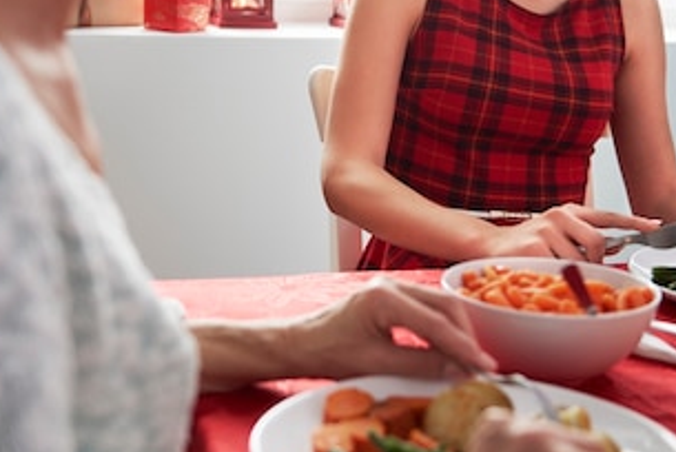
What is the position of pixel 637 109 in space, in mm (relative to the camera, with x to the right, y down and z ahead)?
(518, -202, 2124)

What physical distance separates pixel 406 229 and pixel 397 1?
46cm

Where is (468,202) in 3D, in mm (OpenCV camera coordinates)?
(212, -38, 1993)

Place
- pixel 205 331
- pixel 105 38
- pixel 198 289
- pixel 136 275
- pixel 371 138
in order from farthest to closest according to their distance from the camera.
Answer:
pixel 105 38, pixel 371 138, pixel 198 289, pixel 205 331, pixel 136 275

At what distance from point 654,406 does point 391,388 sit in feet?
0.76

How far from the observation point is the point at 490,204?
200 cm

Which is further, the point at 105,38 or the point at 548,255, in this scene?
the point at 105,38

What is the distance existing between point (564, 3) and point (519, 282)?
1.03 m

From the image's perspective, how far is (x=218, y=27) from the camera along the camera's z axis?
2.63 m

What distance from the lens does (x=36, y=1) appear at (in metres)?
0.67

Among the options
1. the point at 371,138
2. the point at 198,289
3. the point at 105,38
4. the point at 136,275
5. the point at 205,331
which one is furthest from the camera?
the point at 105,38

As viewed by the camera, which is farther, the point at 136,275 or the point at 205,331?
the point at 205,331

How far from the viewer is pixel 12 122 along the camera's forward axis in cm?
50

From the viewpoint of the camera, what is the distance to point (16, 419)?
0.48 m

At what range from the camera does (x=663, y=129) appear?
6.93 feet

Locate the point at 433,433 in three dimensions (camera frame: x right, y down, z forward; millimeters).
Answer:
(70, 153, 915)

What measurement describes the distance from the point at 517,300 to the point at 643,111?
1120 millimetres

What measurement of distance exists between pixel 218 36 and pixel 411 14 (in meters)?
0.66

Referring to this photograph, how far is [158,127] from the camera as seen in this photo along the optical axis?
8.27ft

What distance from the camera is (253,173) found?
2.61 metres

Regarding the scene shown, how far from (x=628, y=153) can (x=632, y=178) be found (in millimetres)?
49

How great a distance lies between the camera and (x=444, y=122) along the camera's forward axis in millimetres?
1973
